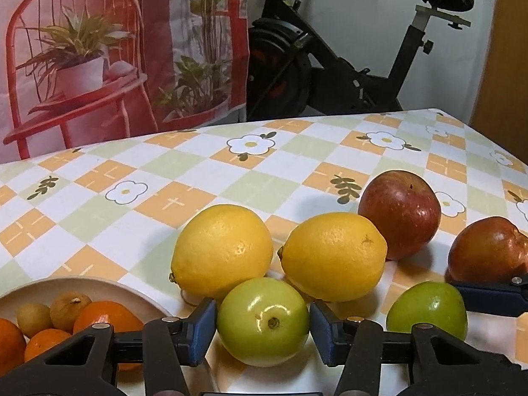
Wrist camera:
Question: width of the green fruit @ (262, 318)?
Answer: 4.4 centimeters

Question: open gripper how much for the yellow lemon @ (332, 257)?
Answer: 5.9 centimeters

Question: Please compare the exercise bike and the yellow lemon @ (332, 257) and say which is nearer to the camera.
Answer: The yellow lemon

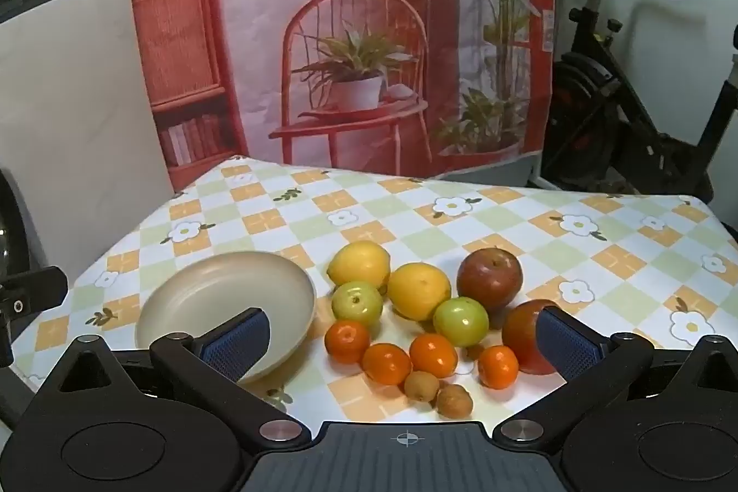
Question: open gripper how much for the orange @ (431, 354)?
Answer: 4.2 centimeters

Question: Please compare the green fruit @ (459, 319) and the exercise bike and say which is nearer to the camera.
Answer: The green fruit

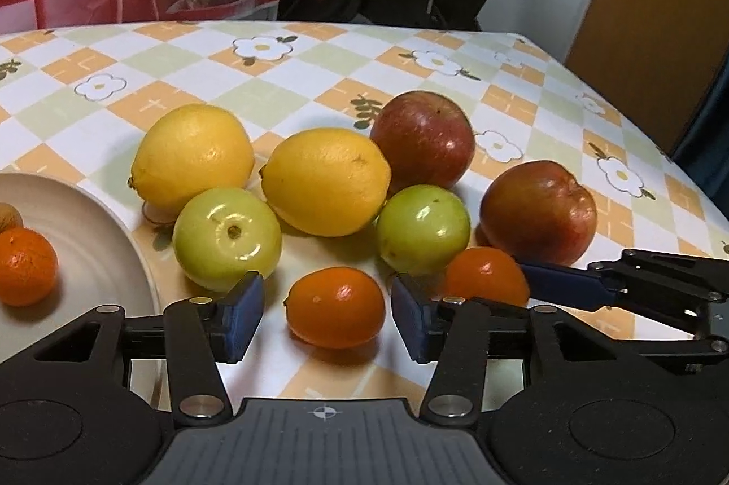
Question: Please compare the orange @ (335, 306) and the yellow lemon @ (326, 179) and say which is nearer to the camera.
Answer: The orange

